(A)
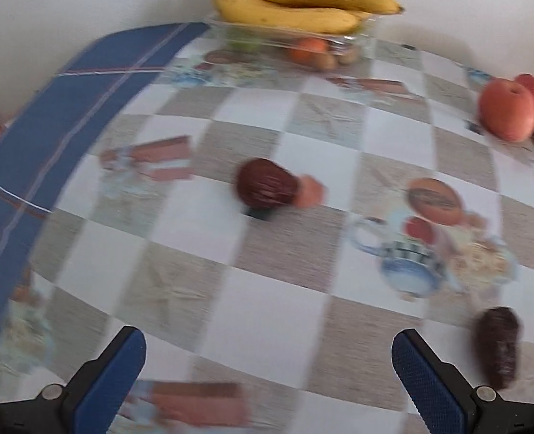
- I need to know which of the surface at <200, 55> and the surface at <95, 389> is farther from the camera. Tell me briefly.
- Farther: the surface at <200, 55>
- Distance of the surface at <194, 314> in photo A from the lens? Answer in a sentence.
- It's roughly 6.8 inches from the lens.
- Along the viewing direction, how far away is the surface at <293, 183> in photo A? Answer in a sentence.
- The surface at <293, 183> in photo A sits about 7.7 inches away.
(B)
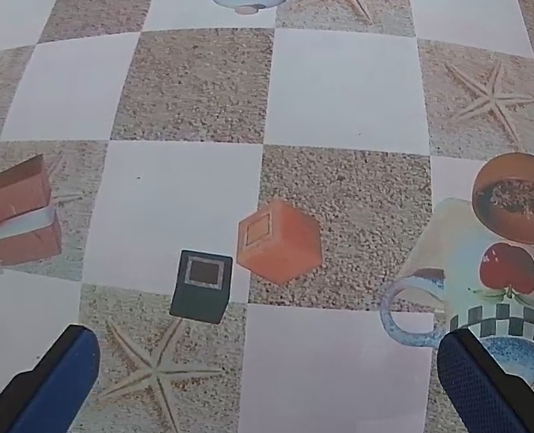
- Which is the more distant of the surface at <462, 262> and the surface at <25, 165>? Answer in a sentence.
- It's the surface at <25, 165>.
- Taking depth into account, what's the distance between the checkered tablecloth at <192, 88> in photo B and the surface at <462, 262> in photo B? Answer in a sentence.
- I get 5.1 inches.
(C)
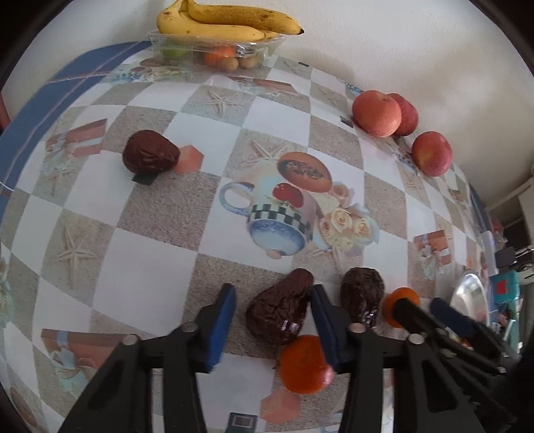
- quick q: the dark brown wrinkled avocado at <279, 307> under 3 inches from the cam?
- No
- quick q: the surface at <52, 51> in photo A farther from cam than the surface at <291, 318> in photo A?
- Yes
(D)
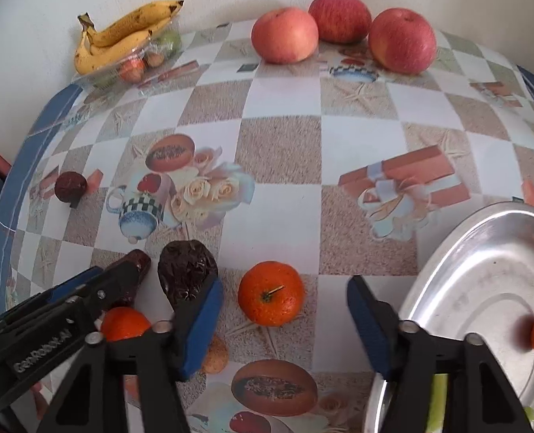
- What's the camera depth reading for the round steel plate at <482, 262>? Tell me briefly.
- Maybe 4.7 inches.
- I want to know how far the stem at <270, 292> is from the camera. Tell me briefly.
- About 4.6 inches from the camera.
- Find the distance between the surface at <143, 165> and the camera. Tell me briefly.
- About 8.0 inches from the camera.
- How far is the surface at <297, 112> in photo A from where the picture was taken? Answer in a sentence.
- It's 10.1 inches away.
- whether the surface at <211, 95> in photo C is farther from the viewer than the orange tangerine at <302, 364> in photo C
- Yes
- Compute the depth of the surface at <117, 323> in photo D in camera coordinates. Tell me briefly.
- 4.7 inches, roughly.
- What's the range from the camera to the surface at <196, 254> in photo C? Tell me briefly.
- 5.1 inches from the camera.
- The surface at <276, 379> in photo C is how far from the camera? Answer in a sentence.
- The camera is 4.5 inches from the surface at <276, 379> in photo C.
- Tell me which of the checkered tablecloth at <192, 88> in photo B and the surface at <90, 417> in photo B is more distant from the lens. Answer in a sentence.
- That would be the checkered tablecloth at <192, 88> in photo B.
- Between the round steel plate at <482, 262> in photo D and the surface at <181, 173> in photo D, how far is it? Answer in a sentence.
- That's roughly 9.5 inches.
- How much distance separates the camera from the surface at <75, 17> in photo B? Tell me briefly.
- About 7.4 inches.
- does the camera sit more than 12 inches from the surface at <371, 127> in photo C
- No
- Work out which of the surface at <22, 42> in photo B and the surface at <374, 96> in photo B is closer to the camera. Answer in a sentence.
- The surface at <374, 96> in photo B is nearer.
